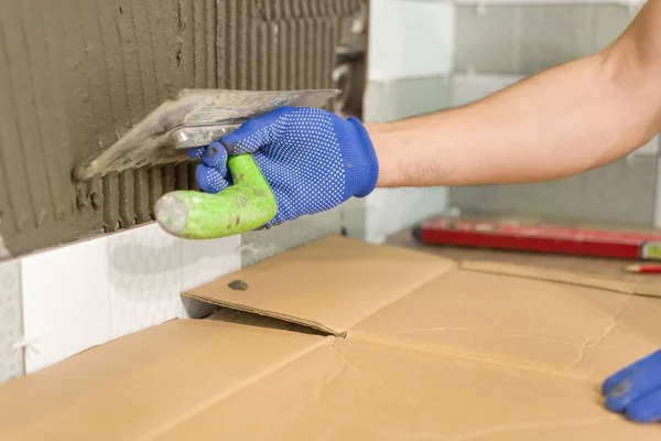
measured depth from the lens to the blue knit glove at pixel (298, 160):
96.6 cm
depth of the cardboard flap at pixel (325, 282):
106.9 cm
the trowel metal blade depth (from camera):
90.3 cm
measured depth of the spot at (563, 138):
104.7 cm
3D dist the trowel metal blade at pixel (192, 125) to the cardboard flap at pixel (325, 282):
22.6 cm
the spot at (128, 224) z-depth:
96.2 cm
